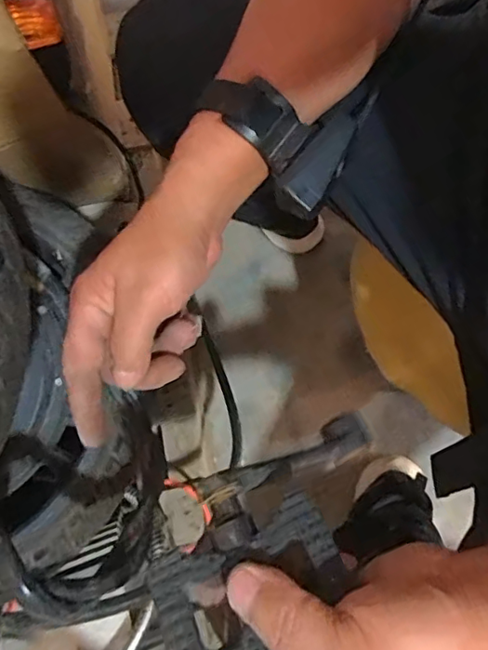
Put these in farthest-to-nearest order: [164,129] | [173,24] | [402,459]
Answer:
[402,459]
[164,129]
[173,24]

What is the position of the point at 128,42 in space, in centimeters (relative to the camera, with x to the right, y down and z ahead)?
(-8.9, -21.8, 38.5)

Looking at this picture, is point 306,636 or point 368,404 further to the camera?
point 368,404

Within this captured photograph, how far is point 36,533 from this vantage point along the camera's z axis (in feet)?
1.588

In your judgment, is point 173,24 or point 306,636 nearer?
point 306,636

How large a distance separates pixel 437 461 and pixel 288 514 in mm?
208

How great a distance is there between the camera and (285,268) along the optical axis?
815mm

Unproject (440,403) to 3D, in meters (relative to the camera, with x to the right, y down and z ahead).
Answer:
(0.193, 0.072, 0.548)

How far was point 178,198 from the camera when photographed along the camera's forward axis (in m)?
0.313

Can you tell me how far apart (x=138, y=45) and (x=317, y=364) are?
53.2 cm

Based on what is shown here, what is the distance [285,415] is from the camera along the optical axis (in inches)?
31.62

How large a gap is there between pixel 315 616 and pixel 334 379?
57.6 centimetres

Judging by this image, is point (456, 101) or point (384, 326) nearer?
point (456, 101)

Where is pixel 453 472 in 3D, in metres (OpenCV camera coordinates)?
(0.157, 0.107, 0.429)

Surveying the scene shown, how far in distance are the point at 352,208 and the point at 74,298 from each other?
8.14 inches

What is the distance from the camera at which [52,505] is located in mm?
491

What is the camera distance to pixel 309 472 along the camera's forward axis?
2.626ft

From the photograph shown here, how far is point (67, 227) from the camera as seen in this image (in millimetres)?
501

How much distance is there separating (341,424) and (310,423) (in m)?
0.455

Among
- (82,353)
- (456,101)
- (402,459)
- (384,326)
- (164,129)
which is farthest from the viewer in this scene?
(402,459)

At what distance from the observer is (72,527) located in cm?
48.4

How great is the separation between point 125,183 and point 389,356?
402 millimetres

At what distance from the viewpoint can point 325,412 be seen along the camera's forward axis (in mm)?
799
